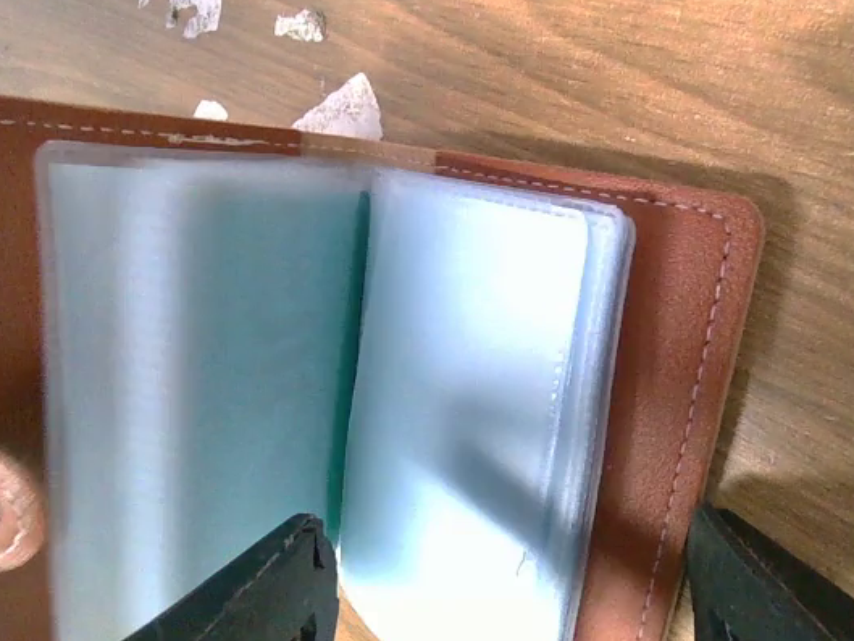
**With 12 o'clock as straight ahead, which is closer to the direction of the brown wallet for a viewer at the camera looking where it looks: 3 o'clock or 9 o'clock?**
3 o'clock

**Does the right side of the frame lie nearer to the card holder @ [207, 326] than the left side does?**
no

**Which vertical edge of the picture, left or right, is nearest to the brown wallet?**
right

